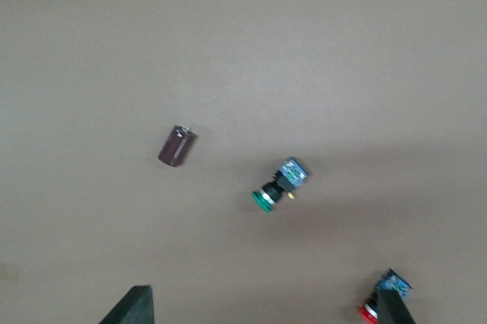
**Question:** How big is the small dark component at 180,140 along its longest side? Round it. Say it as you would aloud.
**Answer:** six centimetres

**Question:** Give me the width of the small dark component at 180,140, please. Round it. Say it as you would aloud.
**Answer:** three centimetres

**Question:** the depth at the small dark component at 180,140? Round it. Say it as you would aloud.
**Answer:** fifty-one centimetres

